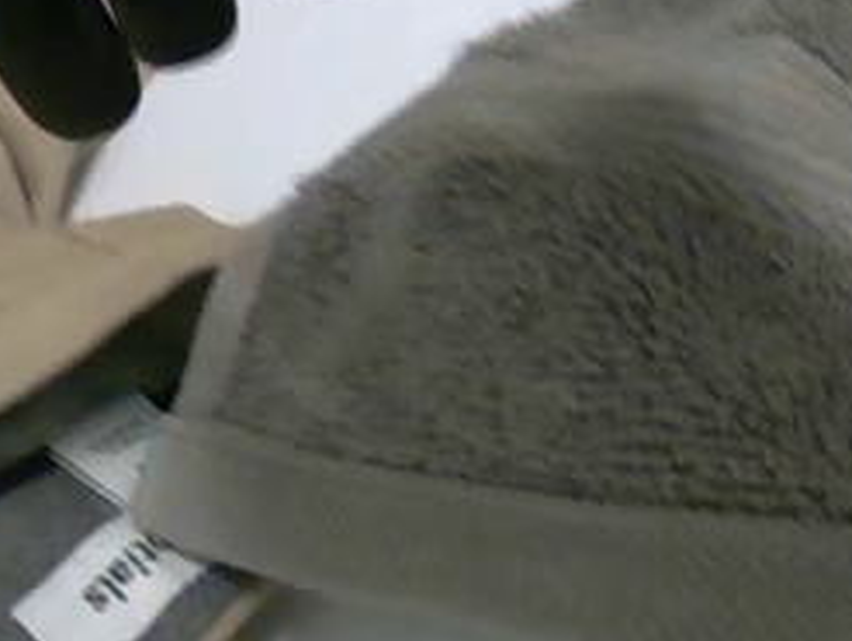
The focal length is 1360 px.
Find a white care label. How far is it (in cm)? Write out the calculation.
Position in the image: (105, 597)
Opposite edges: (70, 554), (146, 630)
Size in pixels = √((146 − 70)² + (630 − 554)²) = 107 px
Real size ≈ 1.7 cm
Distance from the camera = focal length × real size ÷ size in pixels = 1360 × 1.7 ÷ 107 = 21.6 cm
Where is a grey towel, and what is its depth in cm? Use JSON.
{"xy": [649, 348], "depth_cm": 17.2}
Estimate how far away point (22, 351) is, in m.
0.22
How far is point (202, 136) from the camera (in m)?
0.37
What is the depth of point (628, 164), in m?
0.19
